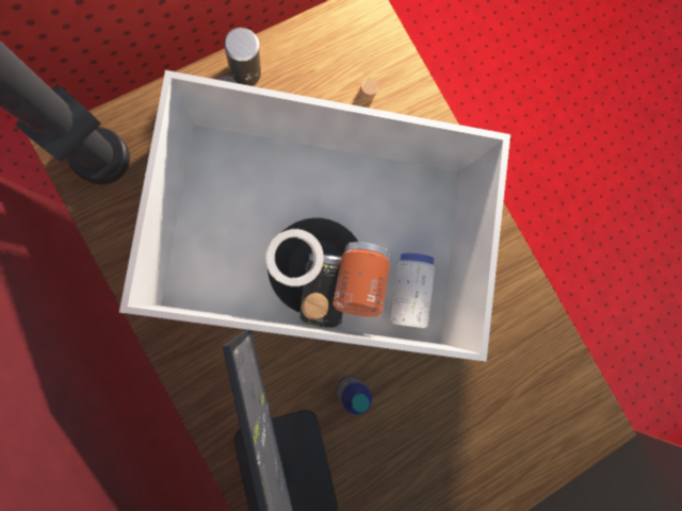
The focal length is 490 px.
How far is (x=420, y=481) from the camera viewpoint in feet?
3.318

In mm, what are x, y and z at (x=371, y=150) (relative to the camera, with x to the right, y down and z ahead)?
(64, -220, 1026)

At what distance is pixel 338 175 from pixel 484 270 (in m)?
0.375

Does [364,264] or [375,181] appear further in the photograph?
[375,181]

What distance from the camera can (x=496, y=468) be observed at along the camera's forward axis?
1033 mm

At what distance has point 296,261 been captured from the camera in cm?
101.7

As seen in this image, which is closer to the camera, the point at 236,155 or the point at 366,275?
the point at 366,275

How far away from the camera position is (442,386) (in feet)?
3.400

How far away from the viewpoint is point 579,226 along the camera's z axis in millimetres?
2123

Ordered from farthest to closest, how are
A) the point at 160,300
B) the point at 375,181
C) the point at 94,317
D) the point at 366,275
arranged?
the point at 94,317, the point at 375,181, the point at 160,300, the point at 366,275

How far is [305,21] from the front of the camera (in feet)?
3.534

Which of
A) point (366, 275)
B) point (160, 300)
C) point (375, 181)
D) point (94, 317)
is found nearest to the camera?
point (366, 275)

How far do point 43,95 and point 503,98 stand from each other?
74.77 inches

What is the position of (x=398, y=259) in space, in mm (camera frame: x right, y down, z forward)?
(122, 8, 1048)

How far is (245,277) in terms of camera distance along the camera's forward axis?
3.298ft

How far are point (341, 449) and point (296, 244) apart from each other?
430 mm

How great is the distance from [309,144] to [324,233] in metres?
0.194

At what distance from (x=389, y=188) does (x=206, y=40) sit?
0.676m

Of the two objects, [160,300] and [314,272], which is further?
[160,300]

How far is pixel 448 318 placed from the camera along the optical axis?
101.4cm

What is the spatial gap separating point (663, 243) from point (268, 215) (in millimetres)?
1945

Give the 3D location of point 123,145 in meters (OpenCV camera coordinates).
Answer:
(-0.431, -0.218, 0.971)

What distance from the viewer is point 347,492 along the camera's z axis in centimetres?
99.2
